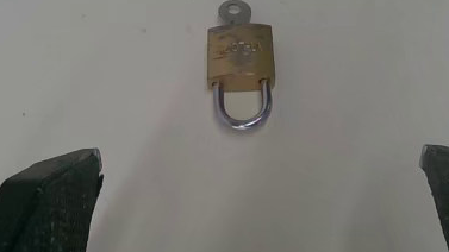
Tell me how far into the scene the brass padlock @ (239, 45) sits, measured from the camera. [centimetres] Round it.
17 cm
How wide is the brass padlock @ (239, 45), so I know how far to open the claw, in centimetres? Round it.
2 cm
